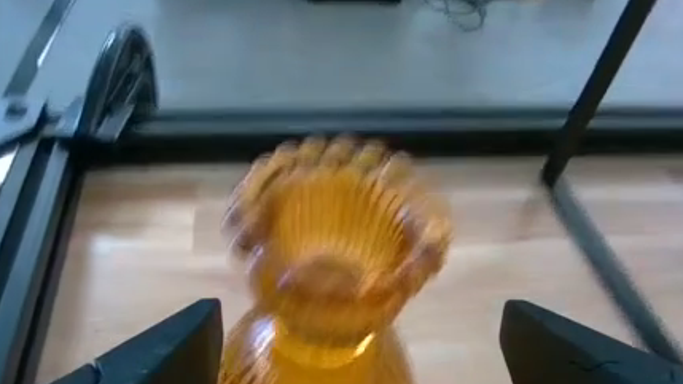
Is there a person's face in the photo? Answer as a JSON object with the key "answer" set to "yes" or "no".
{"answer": "no"}

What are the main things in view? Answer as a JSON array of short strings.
["amber glass object with a scalloped rim", "black gripper fingers", "light wooden surface", "dark metal frame bars"]

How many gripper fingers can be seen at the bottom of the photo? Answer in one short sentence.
Two gripper fingers can be seen.

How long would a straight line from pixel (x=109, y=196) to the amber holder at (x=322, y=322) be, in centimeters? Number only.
15

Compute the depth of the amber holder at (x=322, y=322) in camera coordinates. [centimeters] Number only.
8

